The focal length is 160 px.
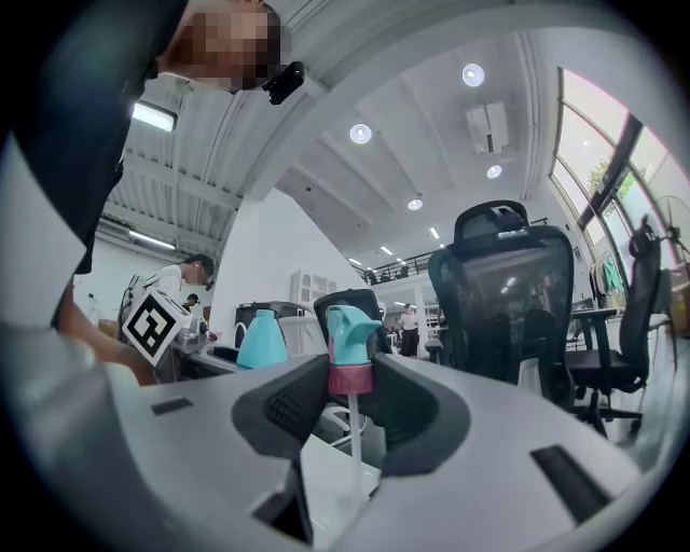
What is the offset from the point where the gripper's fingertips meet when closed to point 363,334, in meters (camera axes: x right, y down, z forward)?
(0.015, -0.012, 0.000)

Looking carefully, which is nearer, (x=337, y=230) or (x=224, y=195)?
(x=224, y=195)

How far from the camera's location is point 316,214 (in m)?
5.783

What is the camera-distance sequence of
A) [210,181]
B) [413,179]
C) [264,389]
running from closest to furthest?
[264,389] → [210,181] → [413,179]

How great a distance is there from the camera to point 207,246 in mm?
2878

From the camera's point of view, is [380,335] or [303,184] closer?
[380,335]

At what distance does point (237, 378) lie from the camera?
6.0cm

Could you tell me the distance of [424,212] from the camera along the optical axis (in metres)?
5.392

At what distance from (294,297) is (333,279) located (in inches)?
45.35

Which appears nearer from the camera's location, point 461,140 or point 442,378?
point 442,378

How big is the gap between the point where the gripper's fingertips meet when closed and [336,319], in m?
0.022

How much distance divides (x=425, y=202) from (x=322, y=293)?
4.864 metres

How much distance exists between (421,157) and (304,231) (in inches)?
148.73

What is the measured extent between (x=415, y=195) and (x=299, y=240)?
4381 millimetres

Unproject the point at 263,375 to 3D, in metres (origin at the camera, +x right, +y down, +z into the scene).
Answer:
(-0.044, 0.050, 0.067)

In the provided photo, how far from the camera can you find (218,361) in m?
0.136

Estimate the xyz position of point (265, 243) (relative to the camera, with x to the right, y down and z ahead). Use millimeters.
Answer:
(-1464, -534, 2550)

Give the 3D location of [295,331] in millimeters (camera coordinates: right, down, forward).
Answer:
(-416, 424, 1137)

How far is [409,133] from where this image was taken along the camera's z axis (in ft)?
10.306

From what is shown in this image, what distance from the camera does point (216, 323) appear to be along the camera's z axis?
127.2 centimetres

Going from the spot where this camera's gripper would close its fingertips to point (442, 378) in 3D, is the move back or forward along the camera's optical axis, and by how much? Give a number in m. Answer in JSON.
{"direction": "back", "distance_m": 0.042}

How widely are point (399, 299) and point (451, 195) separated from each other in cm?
413.7

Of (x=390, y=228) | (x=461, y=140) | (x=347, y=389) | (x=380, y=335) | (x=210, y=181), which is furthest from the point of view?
(x=390, y=228)

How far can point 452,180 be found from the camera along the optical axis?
14.260ft

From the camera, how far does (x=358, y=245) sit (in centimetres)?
662.8

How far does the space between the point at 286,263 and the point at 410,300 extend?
4389mm

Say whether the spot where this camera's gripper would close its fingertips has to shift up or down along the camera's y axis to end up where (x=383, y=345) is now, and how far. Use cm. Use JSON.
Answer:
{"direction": "down", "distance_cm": 24.4}
